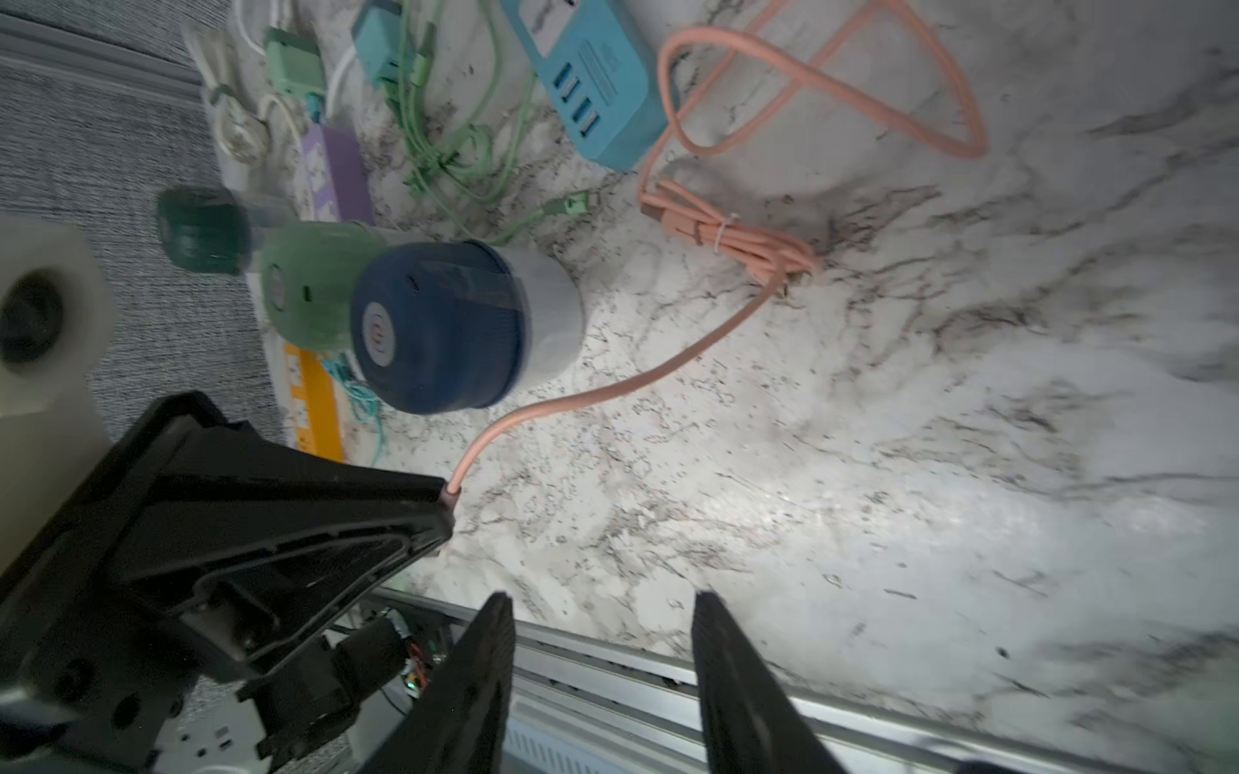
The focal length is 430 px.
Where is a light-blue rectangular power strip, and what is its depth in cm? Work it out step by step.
Position in the image: (591, 57)
Opposite edges: (548, 93), (645, 43)
Apparent size = √((645 − 548)² + (93 − 43)²) = 109 px
True size ≈ 5.6 cm
Depth = focal length × true size / apparent size = 430 × 5.6 / 109 = 22.1 cm
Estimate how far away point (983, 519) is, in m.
0.175
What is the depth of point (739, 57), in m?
0.204
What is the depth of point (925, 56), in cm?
16.5
